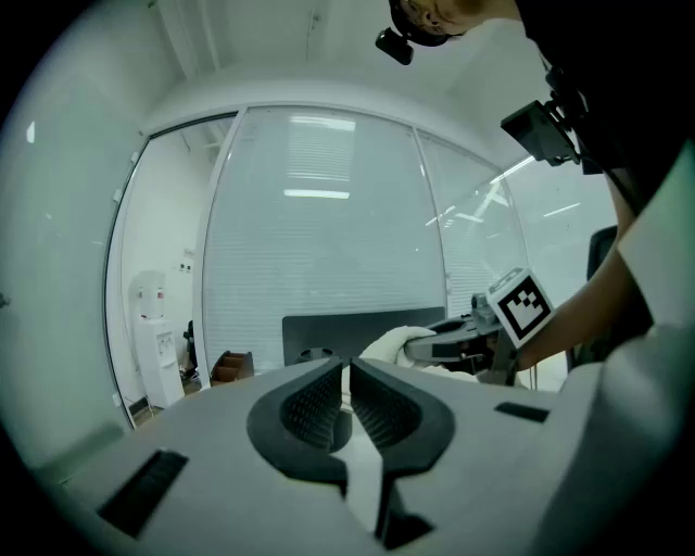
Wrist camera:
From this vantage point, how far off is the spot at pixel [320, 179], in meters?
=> ~0.765 m
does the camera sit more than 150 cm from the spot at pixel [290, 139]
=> nope
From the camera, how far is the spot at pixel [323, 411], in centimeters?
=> ~7.9 cm
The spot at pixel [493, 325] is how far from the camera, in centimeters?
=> ~16.1 cm
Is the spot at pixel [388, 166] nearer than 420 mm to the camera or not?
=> nope
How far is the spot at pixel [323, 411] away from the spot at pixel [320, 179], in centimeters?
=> ~91.2 cm
